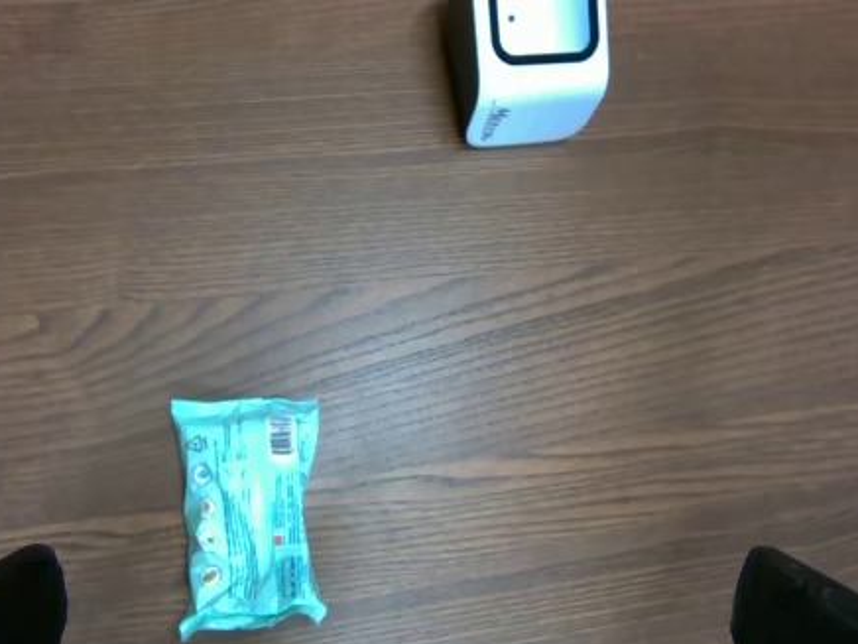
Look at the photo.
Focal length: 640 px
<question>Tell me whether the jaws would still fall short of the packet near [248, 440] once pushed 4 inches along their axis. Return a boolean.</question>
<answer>true</answer>
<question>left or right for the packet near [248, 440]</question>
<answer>left</answer>
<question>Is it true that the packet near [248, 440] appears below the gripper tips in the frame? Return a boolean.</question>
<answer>false</answer>
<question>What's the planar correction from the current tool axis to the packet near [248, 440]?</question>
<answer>3.2 inches to the left / 5.2 inches down</answer>
